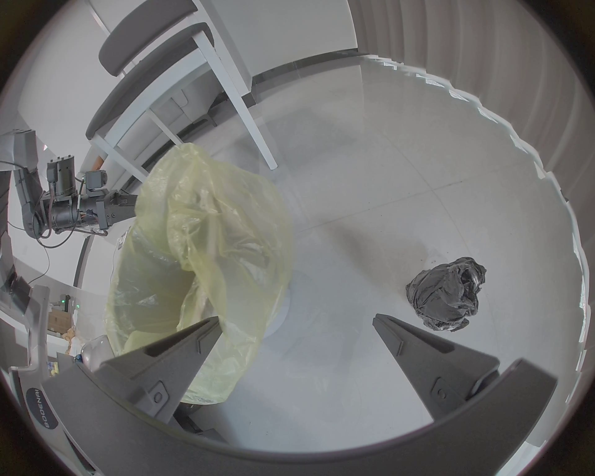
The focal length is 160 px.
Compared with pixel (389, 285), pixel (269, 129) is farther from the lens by 366 millimeters.
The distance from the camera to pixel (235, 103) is 294 millimeters.
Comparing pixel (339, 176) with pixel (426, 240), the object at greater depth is pixel (339, 176).
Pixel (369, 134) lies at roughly 443 millimeters from the camera.
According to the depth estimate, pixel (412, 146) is 377 millimeters from the camera.
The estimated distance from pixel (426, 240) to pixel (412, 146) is 308 millimeters.
